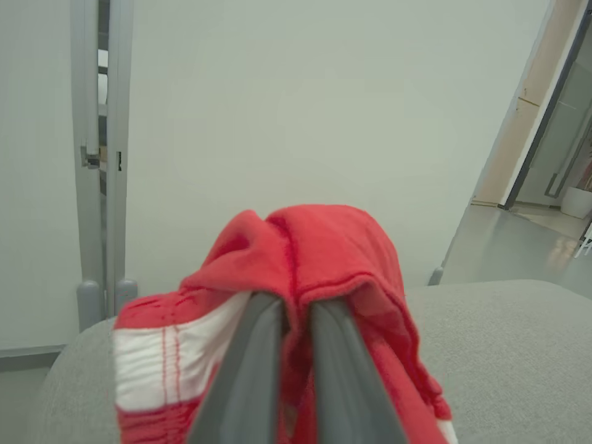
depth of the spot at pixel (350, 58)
That's 0.68 m.
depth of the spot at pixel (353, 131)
That's 0.75 m.
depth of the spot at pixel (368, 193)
That's 0.84 m.
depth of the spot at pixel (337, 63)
That's 0.67 m.
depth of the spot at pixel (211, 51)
That's 0.57 m.
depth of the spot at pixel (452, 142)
That's 0.88 m.
